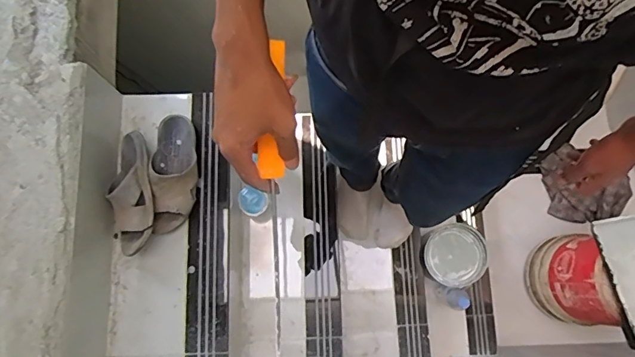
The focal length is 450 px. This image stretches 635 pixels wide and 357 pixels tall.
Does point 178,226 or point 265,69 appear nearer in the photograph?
point 265,69

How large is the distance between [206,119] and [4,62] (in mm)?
422

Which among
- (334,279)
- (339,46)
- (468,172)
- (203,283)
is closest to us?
(339,46)

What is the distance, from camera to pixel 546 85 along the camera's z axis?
1.441 feet

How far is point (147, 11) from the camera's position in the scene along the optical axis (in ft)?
5.55

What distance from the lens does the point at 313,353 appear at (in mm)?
1201

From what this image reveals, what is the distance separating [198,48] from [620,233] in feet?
5.65

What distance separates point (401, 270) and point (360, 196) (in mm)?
265

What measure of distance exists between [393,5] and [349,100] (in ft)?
0.57

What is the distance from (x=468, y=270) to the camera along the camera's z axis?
4.563 ft

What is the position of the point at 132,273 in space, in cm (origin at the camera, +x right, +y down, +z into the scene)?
(-42.8, 22.1, 105.2)

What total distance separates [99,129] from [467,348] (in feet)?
4.43

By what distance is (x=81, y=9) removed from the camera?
101.9 centimetres

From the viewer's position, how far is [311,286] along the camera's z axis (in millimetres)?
1246

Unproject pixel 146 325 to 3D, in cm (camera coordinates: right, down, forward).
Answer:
(-38.4, 32.9, 102.0)

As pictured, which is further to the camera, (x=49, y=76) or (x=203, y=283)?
(x=203, y=283)

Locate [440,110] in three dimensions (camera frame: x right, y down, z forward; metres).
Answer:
(0.132, -0.073, 0.488)

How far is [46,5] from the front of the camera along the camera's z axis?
96.5 cm

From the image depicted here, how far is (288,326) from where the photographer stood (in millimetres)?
1200

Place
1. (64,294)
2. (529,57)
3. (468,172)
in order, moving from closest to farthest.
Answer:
(529,57) → (468,172) → (64,294)

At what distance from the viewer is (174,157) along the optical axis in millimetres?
1079

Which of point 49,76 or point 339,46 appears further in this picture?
point 49,76

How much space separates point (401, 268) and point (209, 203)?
2.146ft
